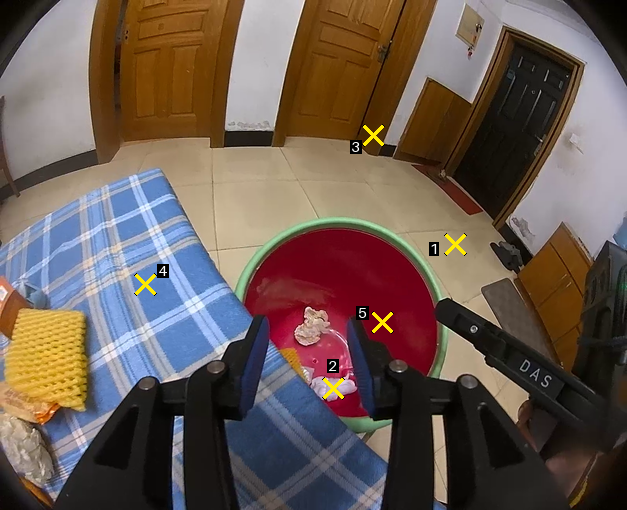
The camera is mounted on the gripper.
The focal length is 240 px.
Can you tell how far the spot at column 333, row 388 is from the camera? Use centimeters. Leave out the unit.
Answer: 36.9
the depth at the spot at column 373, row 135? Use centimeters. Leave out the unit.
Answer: 190.2
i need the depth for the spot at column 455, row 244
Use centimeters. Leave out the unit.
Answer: 136.1
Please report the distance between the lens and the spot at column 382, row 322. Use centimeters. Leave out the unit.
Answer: 38.0
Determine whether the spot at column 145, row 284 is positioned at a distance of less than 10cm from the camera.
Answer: No
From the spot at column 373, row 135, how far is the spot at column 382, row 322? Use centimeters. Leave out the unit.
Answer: 199.4
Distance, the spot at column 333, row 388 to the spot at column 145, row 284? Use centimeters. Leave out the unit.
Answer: 33.4
